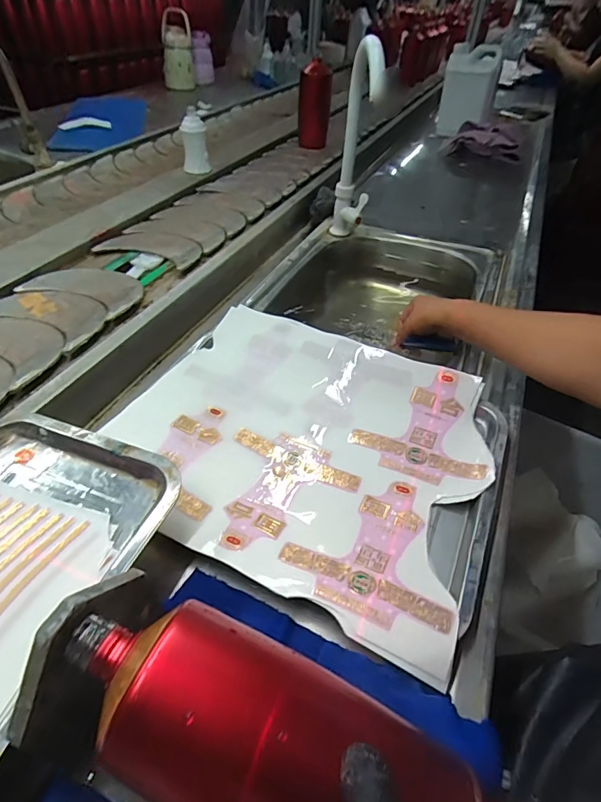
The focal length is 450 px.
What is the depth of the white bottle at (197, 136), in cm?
99.9
